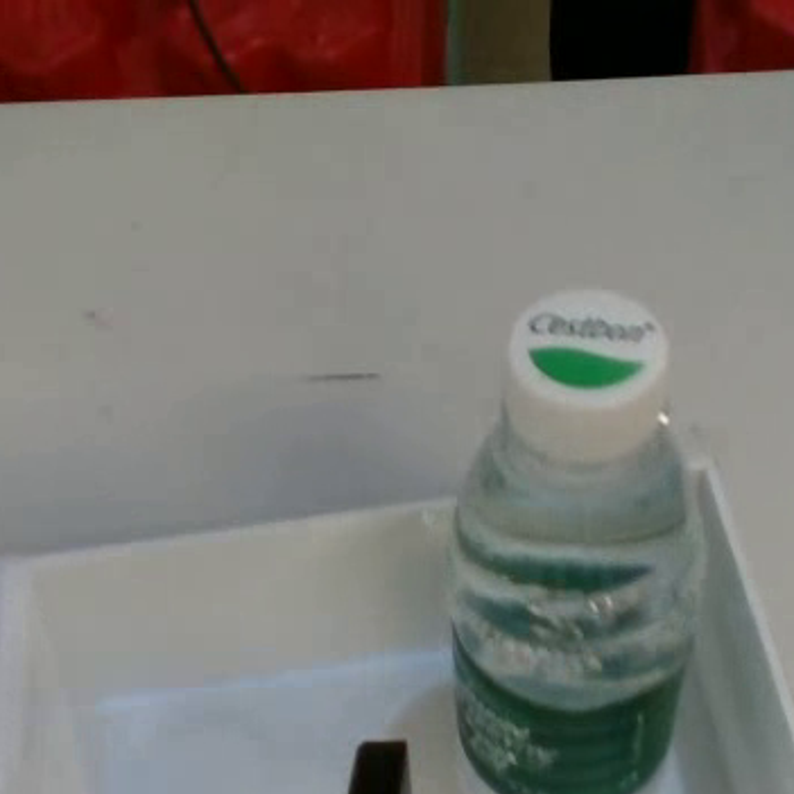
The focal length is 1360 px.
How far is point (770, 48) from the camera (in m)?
0.70
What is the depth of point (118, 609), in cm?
39.3
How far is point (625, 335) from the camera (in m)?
0.26
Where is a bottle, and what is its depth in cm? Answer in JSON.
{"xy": [575, 530], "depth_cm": 28.0}
